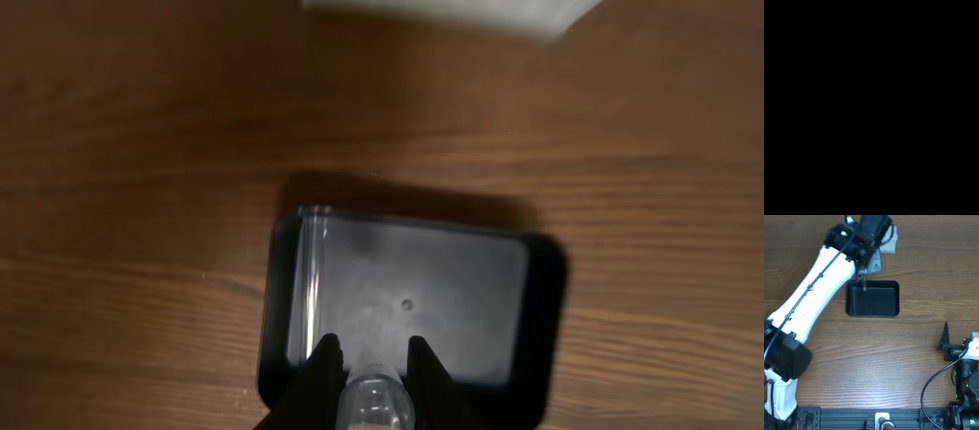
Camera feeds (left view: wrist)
Please report the distance between the lens and the tray at column 460, row 300. (Unit: meters) Round it.
Answer: 0.28 m
Could you work out the distance between the spot at pixel column 285, row 308 and the tray at column 460, row 300? (Unit: meters) Round it.
Answer: 0.12 m
What is the depth value of the spot at pixel column 494, row 162? (Unit: meters) Round it.
Answer: 0.28 m
